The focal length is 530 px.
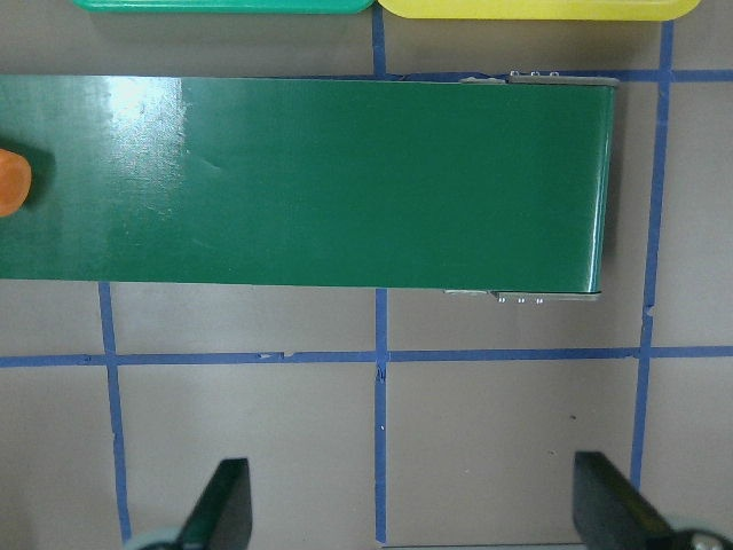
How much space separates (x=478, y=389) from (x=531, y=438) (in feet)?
0.234

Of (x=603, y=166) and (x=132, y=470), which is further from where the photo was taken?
(x=132, y=470)

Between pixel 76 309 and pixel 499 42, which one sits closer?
pixel 499 42

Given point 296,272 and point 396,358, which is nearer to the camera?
point 296,272

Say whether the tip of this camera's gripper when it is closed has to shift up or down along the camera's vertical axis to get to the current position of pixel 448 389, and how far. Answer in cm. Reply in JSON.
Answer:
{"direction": "down", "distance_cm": 4.7}

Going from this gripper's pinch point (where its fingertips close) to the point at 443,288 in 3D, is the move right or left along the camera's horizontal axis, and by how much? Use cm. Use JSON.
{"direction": "right", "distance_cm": 4.5}

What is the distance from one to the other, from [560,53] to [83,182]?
1.281 feet

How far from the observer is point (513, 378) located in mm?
489

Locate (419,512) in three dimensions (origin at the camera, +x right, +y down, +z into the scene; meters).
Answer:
(0.049, 0.229, 0.513)

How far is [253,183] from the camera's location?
0.393 m

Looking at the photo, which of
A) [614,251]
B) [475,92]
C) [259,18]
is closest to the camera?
[475,92]

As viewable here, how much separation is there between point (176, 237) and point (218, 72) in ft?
0.491

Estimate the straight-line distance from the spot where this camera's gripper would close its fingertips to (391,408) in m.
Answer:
0.341

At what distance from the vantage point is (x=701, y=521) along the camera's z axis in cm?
51.4

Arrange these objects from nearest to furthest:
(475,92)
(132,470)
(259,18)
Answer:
(475,92)
(259,18)
(132,470)

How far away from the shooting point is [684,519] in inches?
20.21

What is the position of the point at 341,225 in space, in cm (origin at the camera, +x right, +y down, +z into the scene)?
(-2.0, -3.7, 39.7)

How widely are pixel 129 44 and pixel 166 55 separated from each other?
0.032 meters

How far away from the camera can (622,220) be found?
464 millimetres

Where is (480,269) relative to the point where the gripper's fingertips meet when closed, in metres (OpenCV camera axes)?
(0.072, -0.062, 0.240)

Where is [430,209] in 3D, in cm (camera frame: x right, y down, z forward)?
(4.5, -4.9, 39.5)

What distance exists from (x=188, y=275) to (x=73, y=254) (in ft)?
0.286

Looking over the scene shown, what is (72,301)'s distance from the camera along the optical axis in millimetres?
479

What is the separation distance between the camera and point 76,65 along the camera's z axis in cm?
44.5

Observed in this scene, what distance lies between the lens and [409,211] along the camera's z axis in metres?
0.395

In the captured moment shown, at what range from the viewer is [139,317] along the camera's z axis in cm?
48.1

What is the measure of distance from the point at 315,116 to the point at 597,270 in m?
0.239
